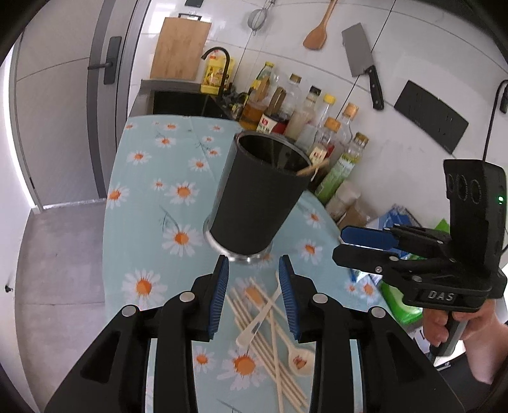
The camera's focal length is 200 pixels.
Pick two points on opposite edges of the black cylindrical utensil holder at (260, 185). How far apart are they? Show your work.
Real size ~ 19.5 cm
Edge pixels: (237, 260), (279, 135)
Apparent size = sqrt((279 - 237)**2 + (260 - 135)**2) = 132 px
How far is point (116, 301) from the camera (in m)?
0.183
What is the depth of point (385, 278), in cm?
11.3
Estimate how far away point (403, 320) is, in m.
0.291
